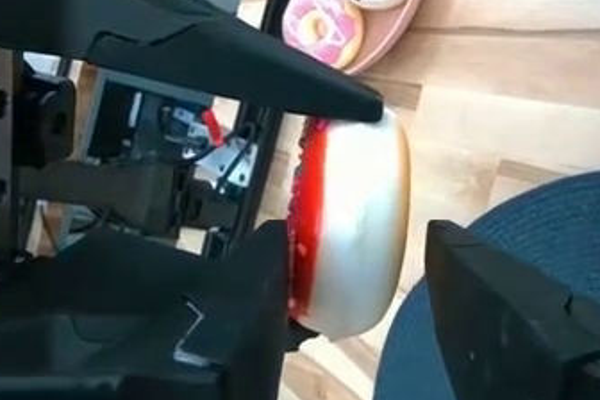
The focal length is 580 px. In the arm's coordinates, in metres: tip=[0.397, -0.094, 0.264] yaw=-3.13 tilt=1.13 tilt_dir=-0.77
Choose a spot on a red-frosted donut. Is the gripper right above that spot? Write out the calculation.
Red-frosted donut: pixel (354, 172)
Where the gripper would land: (368, 251)
Gap right in the picture: about 0.010 m, after correcting for the viewing angle (in raw pixels, the point is left of the landing spot)
Gap up in the picture: about 0.011 m
Picture right, in the arm's axes = (cos(yaw), sin(yaw)) = (cos(-3.13), sin(-3.13)) = (-1.000, -0.012)
Picture up, in the arm's axes = (-sin(yaw), cos(yaw)) = (0.012, -1.000)
Move = gap right * picture right + gap up * picture up = 0.010 * (-1.000, -0.012) + 0.011 * (0.012, -1.000) = (-0.010, -0.011) m
Goal = tip + move = (0.397, -0.094) + (-0.010, -0.011) = (0.387, -0.105) m
Distance to move = sqrt((-0.010)^2 + (-0.011)^2) = 0.015 m
Lined up (within 0.02 m)? 0.015 < 0.02, so yes
